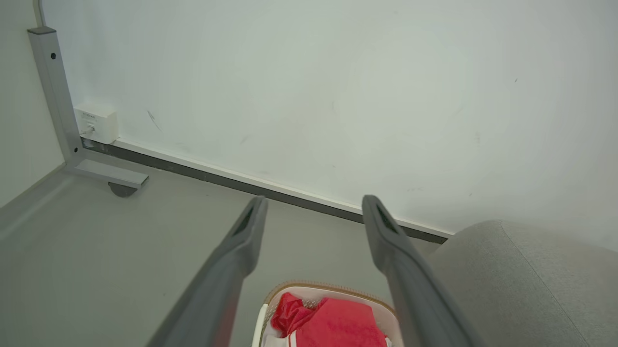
Prompt: checking depth order, point (133, 84) or point (107, 329) nearer the camera?
Response: point (107, 329)

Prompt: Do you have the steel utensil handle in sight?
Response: No.

Prompt: Locate the basket and estimate the distance from the camera (metres). If something is missing from the image, reply 'skip'.
Response: (314, 290), 0.476 m

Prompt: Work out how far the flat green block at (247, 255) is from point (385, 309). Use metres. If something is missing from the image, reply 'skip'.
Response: skip

Prompt: What's the camera's distance to point (435, 115), in metres?
Response: 0.642

